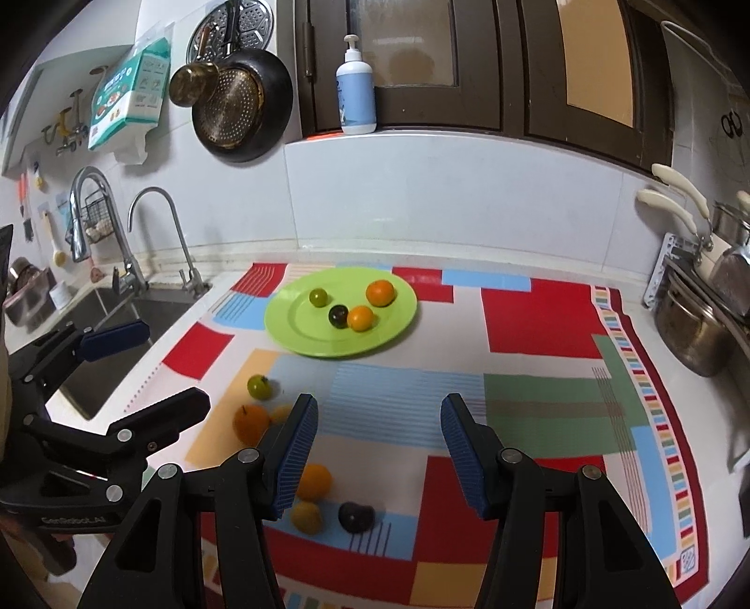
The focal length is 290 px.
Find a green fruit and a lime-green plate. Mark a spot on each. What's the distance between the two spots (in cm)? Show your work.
Green fruit: at (259, 387), depth ≈ 28.3 cm
Lime-green plate: at (300, 335), depth ≈ 36.7 cm
Offset across the image ≈ 5.7 cm
Depth offset = 36.7 - 28.3 = 8.4 cm
Total distance = sqrt(offset across the image^2 + depth offset^2) = sqrt(5.7^2 + 8.4^2) = 10.2 cm
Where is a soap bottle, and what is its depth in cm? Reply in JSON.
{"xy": [356, 89], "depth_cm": 33.9}
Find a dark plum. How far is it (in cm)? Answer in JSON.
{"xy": [356, 516], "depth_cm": 17.5}
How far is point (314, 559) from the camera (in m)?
0.162
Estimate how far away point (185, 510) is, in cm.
5.2
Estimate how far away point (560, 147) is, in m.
0.361
